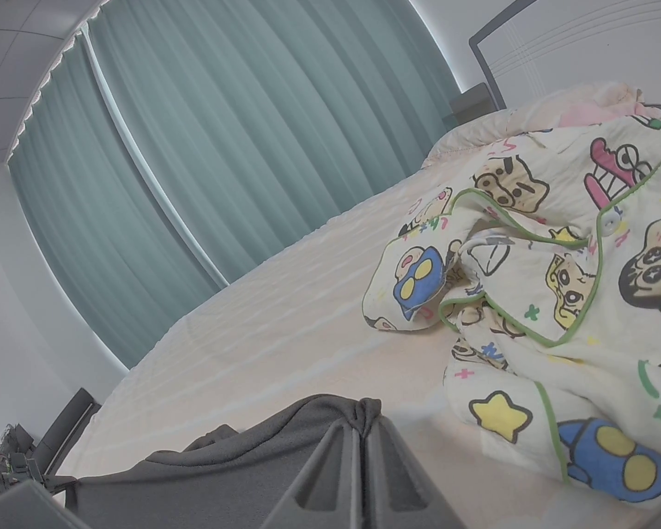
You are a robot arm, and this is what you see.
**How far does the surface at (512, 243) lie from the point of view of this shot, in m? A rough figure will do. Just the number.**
0.10

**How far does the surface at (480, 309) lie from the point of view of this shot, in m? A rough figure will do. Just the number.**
0.11

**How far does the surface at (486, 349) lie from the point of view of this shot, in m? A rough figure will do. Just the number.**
0.10

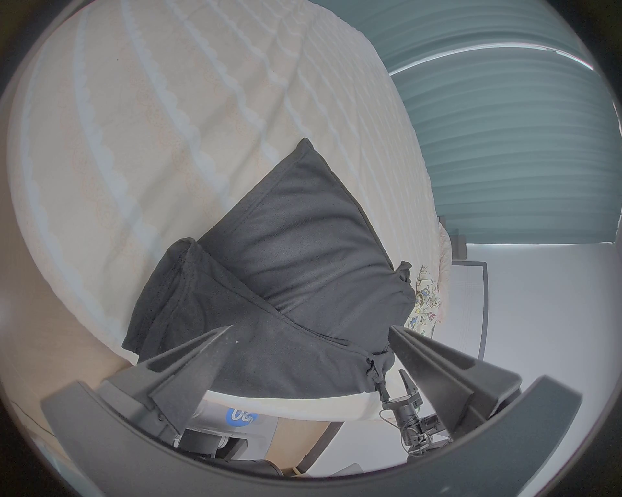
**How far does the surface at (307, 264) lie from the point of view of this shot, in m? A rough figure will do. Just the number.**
0.21

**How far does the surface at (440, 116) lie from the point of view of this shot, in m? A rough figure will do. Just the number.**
0.87

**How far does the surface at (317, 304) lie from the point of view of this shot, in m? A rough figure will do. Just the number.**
0.22

